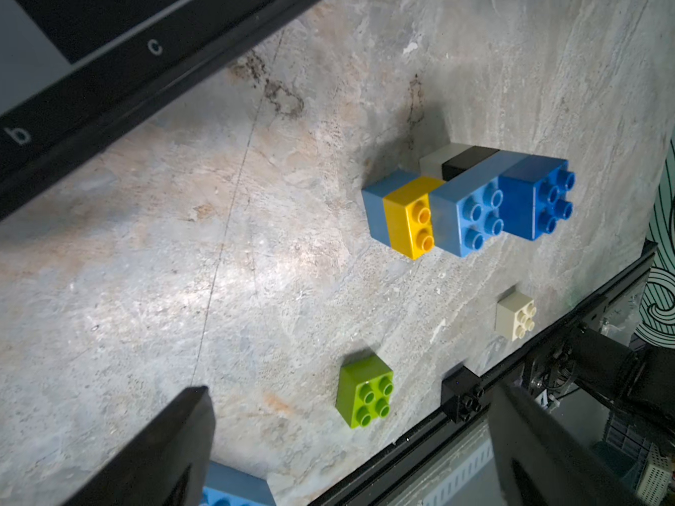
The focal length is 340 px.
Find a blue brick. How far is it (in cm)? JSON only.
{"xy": [538, 180], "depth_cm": 16.7}
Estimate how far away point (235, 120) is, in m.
0.152
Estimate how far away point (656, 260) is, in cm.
60.4
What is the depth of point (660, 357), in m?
0.363
